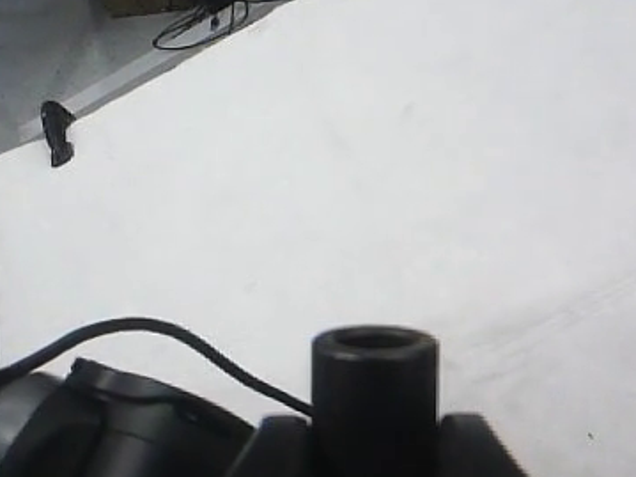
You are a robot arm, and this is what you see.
**Question:** From where this photo was taken, how far away is the upright black sleeve located at (374, 433)? Use centimetres.
**Answer:** 10.9 cm or so.

**Question:** Given point (498, 314) and point (124, 256), return the one farther from the camera.
**Answer:** Probably point (124, 256).

**Question:** Work out whether point (475, 39) or point (197, 32) is the more distant one.
**Answer:** The more distant is point (197, 32).

**Question:** depth from camera for point (32, 105)
Use centimetres.
**Answer:** Roughly 219.2 cm.

**Question:** What's the camera's distance to point (69, 302)? Use centimetres.
**Answer:** Looks like 67.1 cm.

**Question:** Would point (454, 194) be more than 100 cm from the camera in this shot? Yes or no?
**Answer:** No.

**Question:** Taking depth into account, what's the distance between the upright black sleeve located at (374, 433) and point (124, 256)? Use centimetres.
**Answer:** Around 58.7 cm, point to point.

